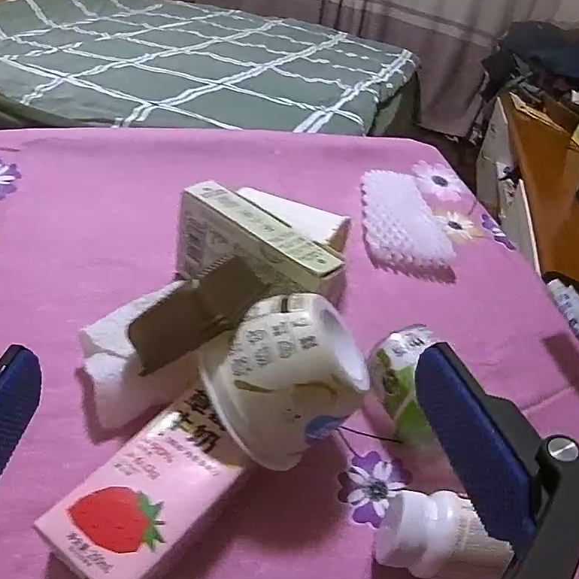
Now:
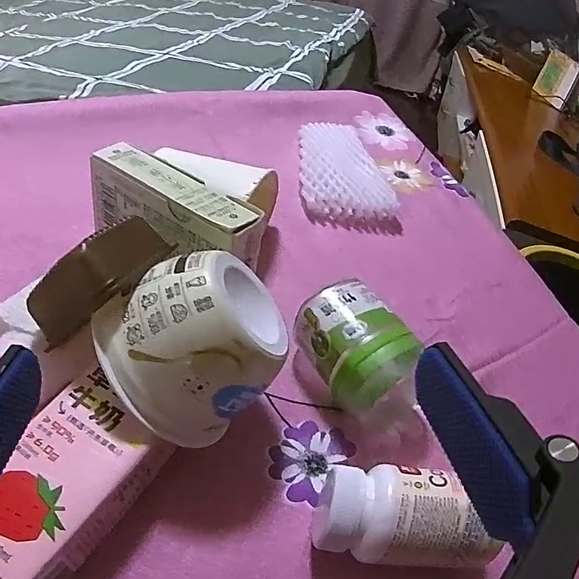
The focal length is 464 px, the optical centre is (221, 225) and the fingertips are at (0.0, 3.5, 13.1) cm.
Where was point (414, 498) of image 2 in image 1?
[470, 519]
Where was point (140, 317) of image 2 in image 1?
[247, 351]
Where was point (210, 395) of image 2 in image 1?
[305, 424]
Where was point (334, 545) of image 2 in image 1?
[396, 561]
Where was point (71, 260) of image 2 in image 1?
[182, 294]
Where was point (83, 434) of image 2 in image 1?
[181, 454]
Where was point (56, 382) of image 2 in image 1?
[146, 404]
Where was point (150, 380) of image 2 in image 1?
[250, 408]
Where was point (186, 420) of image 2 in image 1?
[277, 446]
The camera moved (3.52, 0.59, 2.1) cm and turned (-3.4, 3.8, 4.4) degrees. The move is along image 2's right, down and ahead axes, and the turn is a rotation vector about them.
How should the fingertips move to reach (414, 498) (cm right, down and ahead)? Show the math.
Match in image 1: (470, 519)
Lens distortion: too large to triangulate
Depth ≈ 15.1 cm
Right of the camera ≈ 7.8 cm
Down from the camera ≈ 11.0 cm
Offset = (right, down, depth) - fingertips = (7.8, 11.0, 15.1) - (0.0, 3.5, 13.1) = (7.8, 7.5, 2.0) cm
Would closing now pinch that exact spot? no
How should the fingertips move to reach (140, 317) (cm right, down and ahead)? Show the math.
Match in image 1: (247, 351)
Lens distortion: small
Without the rotation = (247, 351) rotated by (3.4, -3.8, -4.4) degrees = (224, 321)
Disparity in x = 224 - 140 = 84 px
Pixels from centre = 224 - 221 = 3 px
Depth = (focal length * move right - pixels from centre * move ahead) / disparity = (464 * 3.52 - 3 * 2.1) / 84 = (1633.28 - 6.3) / 84 = 1626.98 / 84 = 19.4 cm
Right of the camera ≈ -3.5 cm
Down from the camera ≈ 3.9 cm
Offset = (right, down, depth) - fingertips = (-3.5, 3.9, 19.4) - (0.0, 3.5, 13.1) = (-3.5, 0.4, 6.3) cm
Would closing now pinch that exact spot? no
